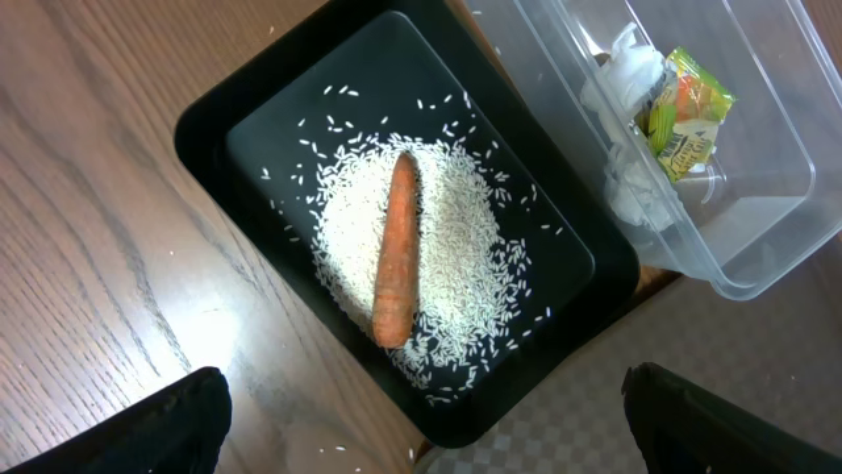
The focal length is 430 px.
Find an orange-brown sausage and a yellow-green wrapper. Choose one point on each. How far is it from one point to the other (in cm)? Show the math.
Orange-brown sausage: pixel (395, 250), depth ~ 28.2 cm
Yellow-green wrapper: pixel (687, 112), depth ~ 28.3 cm
Offset across the image ~ 21.5 cm
Depth offset = 28.3 - 28.2 = 0.1 cm
Distance = sqrt(offset across the image**2 + depth offset**2) = sqrt(21.5**2 + 0.1**2) = 21.5 cm
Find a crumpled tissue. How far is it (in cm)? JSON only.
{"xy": [632, 184], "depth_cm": 26.3}
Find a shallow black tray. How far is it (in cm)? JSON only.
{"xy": [211, 119], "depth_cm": 26.3}
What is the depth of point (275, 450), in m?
0.297
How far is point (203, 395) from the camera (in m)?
0.089
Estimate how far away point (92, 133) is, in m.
0.274
